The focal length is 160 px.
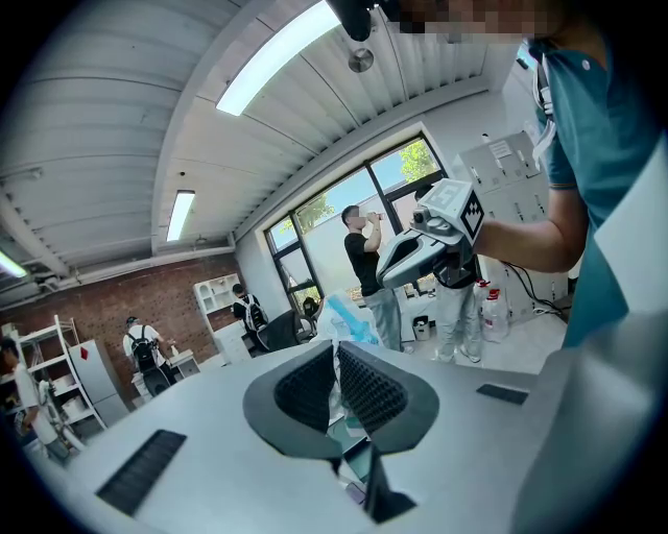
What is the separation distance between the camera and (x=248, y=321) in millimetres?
2716

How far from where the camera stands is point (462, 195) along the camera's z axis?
18.9 cm

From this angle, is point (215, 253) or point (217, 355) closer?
point (217, 355)

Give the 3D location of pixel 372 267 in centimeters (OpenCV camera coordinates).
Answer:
(34.7, 3.4, 137.5)

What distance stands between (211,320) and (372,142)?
14.022ft

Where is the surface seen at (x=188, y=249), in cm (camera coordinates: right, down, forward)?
(-309.4, -29.9, 266.2)

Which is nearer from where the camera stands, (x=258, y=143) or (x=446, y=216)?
(x=446, y=216)

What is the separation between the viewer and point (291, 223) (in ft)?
9.832

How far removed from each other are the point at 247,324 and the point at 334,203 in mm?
2770

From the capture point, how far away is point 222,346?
2.384 meters

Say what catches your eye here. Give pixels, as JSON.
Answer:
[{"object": "packet", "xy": [346, 319]}]

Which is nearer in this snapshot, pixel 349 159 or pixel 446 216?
pixel 446 216

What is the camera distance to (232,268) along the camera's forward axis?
3.499 m

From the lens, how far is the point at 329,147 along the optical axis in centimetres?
194.2

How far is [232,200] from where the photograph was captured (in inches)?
87.48

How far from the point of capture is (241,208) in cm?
258.8

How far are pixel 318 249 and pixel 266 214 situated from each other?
123.6cm

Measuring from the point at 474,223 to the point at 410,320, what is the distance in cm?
188.4
